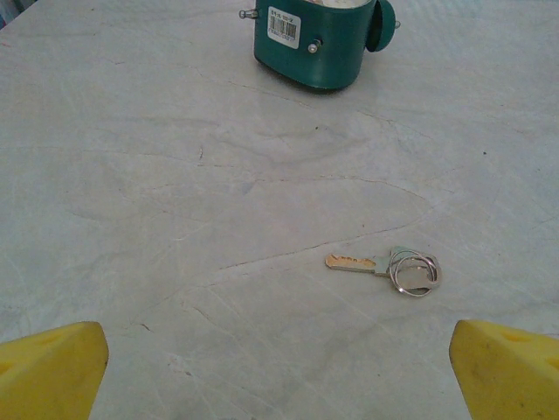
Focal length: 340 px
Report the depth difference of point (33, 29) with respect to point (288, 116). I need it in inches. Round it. around 3 inches
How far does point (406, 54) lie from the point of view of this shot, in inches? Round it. around 11 inches
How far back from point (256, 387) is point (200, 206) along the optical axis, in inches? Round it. around 2 inches
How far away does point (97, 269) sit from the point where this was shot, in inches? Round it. around 6 inches
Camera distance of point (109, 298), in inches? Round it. around 6 inches
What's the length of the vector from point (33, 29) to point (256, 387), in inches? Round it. around 15 inches
